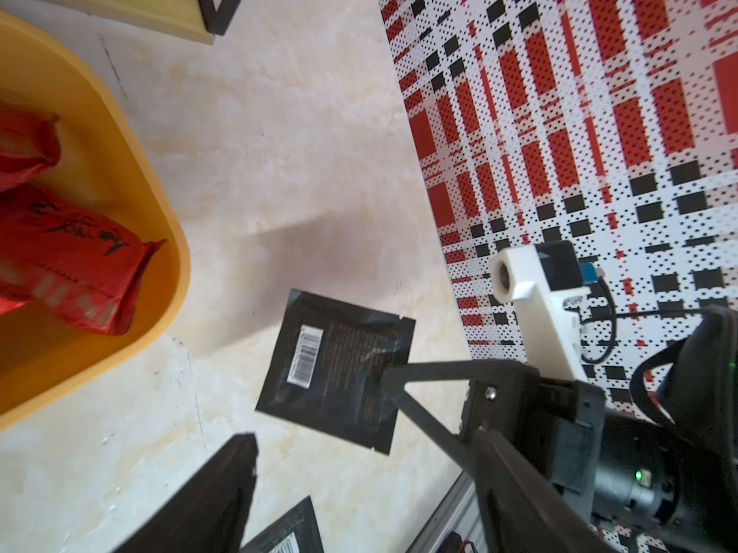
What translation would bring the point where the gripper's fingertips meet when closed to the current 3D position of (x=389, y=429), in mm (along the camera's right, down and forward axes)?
(14, 40, 101)

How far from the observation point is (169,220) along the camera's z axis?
0.169 meters

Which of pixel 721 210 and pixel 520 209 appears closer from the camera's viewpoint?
pixel 721 210

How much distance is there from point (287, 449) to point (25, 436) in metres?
0.166

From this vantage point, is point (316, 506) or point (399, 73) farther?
point (399, 73)

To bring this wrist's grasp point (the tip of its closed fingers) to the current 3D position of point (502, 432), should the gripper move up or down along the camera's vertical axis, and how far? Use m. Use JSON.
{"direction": "down", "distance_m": 0.031}

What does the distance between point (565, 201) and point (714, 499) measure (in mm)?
333

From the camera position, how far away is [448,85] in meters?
0.473

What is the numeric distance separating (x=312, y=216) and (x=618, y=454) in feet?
0.919

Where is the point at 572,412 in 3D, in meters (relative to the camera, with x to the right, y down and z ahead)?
(0.099, 0.062, 0.153)

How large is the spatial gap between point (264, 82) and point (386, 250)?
21.0 cm

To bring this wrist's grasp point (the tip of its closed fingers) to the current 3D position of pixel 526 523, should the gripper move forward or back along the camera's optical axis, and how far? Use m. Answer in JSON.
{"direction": "back", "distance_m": 0.028}

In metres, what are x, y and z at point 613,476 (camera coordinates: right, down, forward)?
(0.121, 0.093, 0.157)

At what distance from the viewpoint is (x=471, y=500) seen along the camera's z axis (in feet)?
1.406

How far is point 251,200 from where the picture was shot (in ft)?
0.897

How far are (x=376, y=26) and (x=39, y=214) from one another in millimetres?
445

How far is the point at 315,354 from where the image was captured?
0.657 feet

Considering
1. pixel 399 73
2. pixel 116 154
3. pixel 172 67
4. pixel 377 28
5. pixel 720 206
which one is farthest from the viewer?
pixel 399 73

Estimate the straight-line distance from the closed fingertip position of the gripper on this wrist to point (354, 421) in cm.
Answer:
10.7

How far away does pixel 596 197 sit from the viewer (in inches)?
15.29

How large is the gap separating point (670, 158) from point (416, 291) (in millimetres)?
304

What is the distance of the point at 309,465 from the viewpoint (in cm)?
28.0

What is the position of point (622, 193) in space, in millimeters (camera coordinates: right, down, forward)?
(299, -92, 372)

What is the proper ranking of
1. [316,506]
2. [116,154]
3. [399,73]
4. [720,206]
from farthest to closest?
1. [399,73]
2. [720,206]
3. [316,506]
4. [116,154]

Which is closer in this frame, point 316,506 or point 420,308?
point 316,506

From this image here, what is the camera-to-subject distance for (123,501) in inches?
7.55

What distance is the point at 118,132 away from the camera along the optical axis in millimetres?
162
